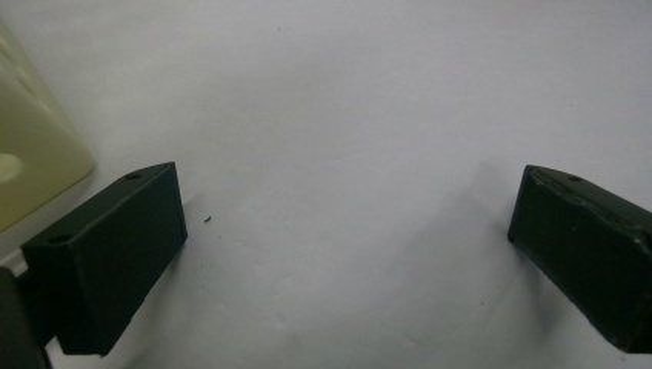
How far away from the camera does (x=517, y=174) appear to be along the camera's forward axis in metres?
0.106

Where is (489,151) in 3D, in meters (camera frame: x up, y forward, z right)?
(0.011, 0.109, 0.054)

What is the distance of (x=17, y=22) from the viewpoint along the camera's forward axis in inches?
4.97

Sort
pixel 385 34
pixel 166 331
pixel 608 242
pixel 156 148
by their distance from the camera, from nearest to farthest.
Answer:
pixel 608 242
pixel 166 331
pixel 156 148
pixel 385 34

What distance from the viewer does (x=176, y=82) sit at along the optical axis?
117 mm

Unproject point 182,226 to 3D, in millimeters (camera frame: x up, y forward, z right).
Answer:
(-12, 92, -40)

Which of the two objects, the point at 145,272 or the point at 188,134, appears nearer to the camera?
the point at 145,272

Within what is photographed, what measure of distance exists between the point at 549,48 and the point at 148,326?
0.167 meters

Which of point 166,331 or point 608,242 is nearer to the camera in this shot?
point 608,242

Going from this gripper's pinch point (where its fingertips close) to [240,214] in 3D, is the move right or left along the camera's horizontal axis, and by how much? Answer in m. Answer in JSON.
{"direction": "left", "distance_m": 0.035}

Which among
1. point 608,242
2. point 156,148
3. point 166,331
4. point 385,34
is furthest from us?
point 385,34

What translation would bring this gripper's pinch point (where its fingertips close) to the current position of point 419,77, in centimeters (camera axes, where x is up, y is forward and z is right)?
(4.1, 0.9, 2.4)

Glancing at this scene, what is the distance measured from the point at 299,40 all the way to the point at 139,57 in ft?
0.193

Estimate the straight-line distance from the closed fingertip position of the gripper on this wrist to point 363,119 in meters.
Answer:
0.024

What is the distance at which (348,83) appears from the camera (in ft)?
0.390

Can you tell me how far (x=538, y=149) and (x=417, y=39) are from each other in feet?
0.197

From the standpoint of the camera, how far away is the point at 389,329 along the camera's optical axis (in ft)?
0.284

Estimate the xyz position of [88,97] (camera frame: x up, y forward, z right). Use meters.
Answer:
(0.030, 0.114, -0.082)

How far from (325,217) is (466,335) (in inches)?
1.92

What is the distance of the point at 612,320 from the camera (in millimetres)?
60

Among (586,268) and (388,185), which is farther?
(388,185)

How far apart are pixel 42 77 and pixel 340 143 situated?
0.108m

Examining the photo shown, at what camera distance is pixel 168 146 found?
10.7 cm

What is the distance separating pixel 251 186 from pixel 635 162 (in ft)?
0.413

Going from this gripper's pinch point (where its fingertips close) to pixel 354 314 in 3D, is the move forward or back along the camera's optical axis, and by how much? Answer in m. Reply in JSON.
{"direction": "back", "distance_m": 0.024}

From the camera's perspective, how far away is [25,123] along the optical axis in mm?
77

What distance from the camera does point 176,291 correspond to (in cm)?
8.9
